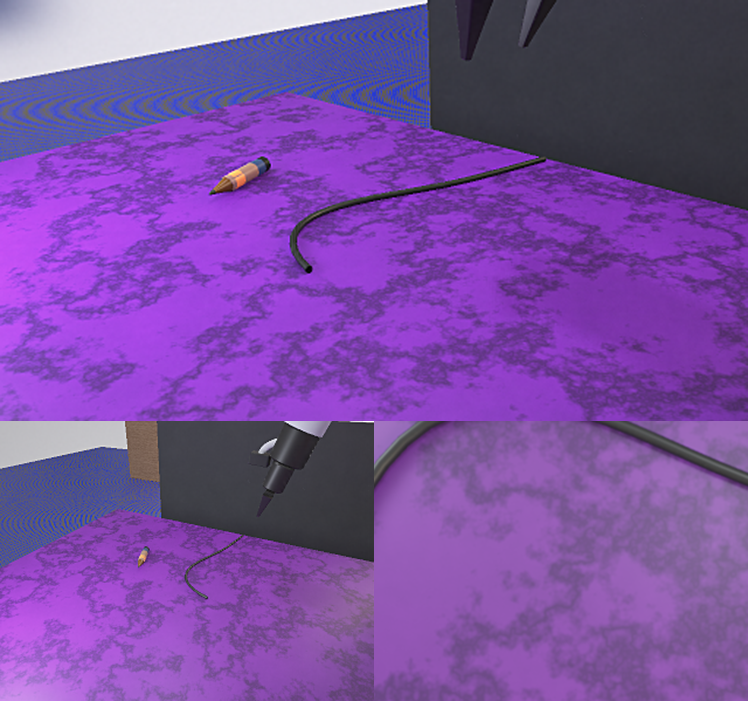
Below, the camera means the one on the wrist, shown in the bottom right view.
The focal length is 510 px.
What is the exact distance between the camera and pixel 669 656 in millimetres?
238

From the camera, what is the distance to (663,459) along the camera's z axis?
254mm

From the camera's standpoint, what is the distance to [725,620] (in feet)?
0.77

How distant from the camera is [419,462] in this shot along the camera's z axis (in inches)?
11.10

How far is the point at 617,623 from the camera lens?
0.25 meters
